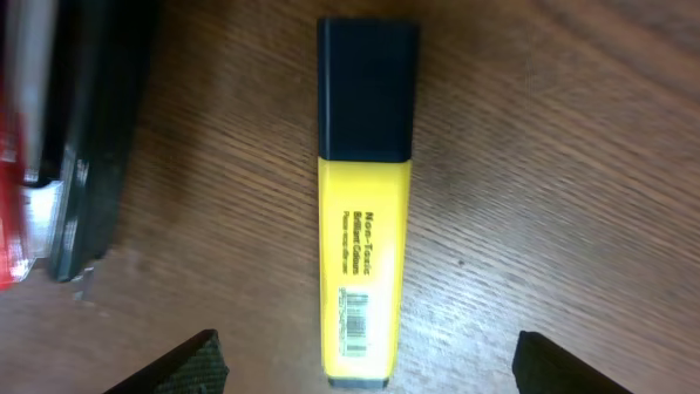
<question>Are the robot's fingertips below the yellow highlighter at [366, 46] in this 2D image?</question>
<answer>yes</answer>
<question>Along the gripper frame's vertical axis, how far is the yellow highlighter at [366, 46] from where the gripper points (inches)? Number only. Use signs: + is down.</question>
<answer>-2.7</answer>
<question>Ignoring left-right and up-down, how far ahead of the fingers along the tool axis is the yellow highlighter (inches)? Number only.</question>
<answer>0.9</answer>
